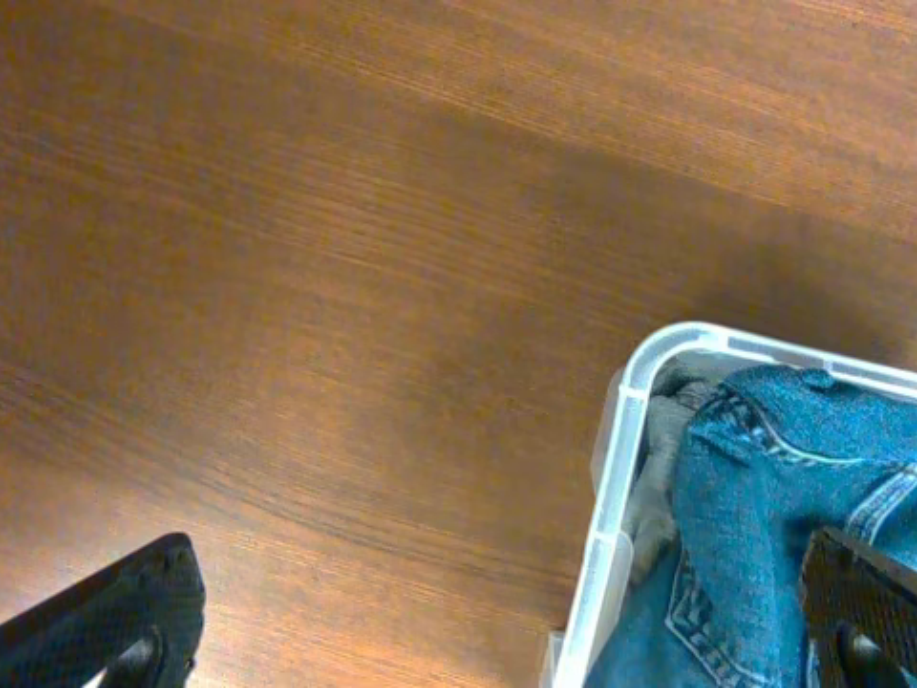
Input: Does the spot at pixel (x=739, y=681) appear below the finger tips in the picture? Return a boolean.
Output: True.
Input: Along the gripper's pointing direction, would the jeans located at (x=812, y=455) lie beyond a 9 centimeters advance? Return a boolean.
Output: True
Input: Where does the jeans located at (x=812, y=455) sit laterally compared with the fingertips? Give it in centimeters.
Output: 12.1 centimeters right.
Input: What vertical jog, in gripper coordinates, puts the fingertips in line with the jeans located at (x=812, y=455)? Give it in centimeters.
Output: 7.4 centimeters down.
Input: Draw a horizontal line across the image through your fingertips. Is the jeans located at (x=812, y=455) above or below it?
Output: Above.
